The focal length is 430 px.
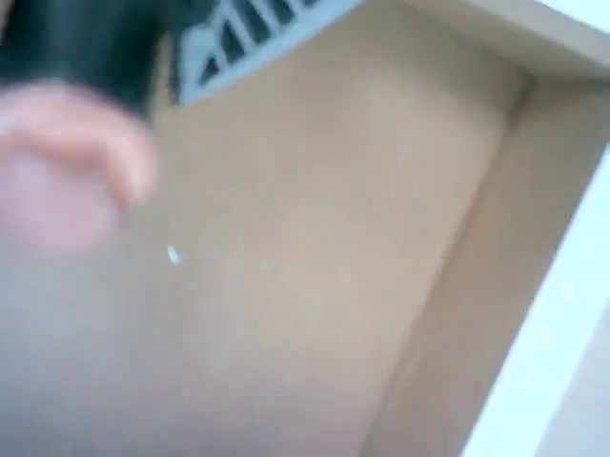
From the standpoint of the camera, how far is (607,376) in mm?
180

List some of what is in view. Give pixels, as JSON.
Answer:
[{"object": "box floor", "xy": [315, 238]}]
